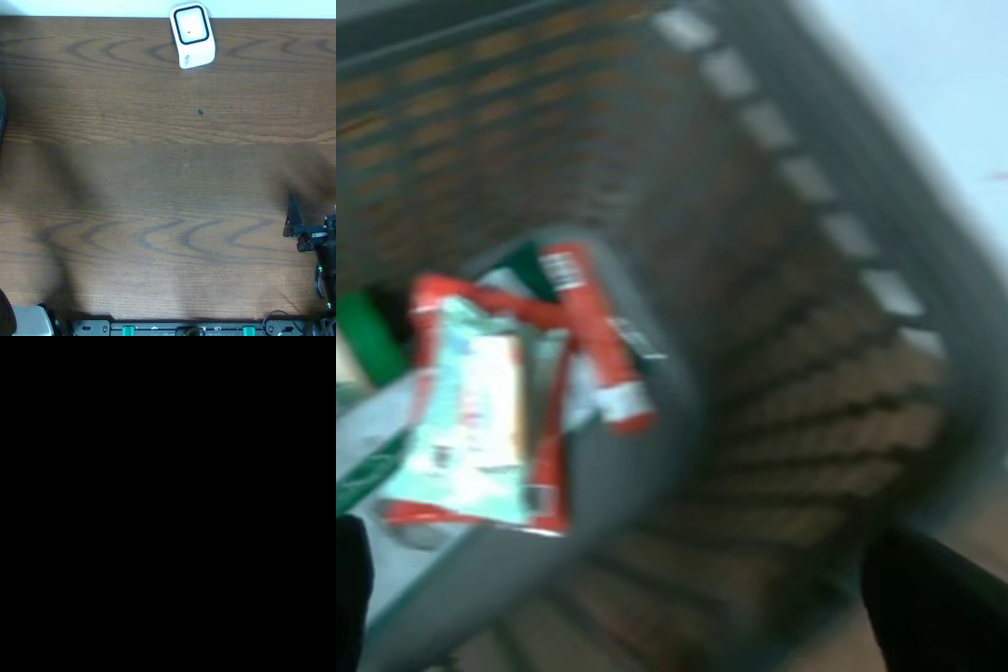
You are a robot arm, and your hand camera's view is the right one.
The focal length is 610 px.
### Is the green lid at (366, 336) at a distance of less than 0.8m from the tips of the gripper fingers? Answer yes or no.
Yes.

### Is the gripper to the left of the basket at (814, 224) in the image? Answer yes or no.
Yes.

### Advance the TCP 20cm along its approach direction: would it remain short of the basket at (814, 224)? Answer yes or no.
Yes.

